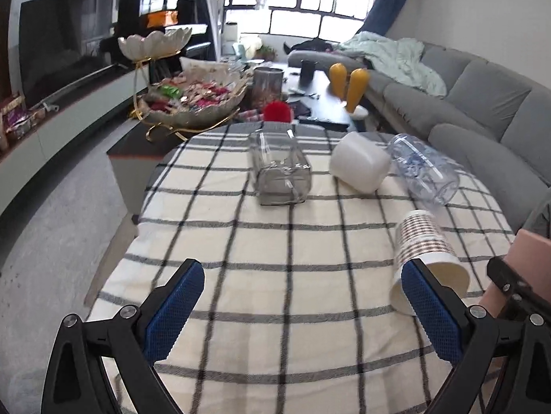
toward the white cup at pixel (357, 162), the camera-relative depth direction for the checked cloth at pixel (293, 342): farther
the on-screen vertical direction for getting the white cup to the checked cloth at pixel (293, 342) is down
